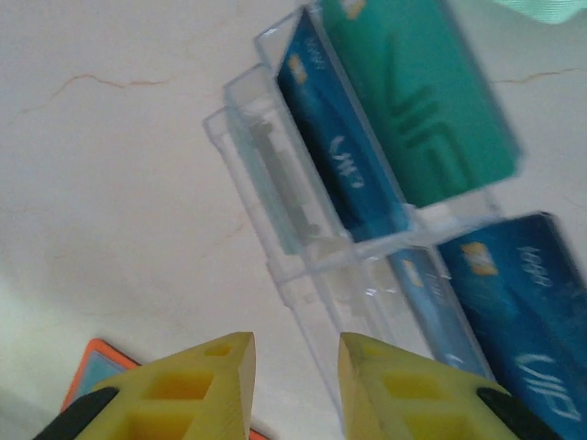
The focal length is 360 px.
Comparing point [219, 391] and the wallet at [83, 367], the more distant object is the wallet at [83, 367].
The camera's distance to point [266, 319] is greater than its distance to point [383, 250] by 8.8 centimetres.
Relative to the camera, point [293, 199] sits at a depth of 21.8 centimetres.
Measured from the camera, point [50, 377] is 26.5 centimetres away.
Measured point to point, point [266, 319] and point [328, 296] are 4.3 centimetres apart.
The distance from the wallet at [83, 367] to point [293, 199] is 19.6 centimetres.
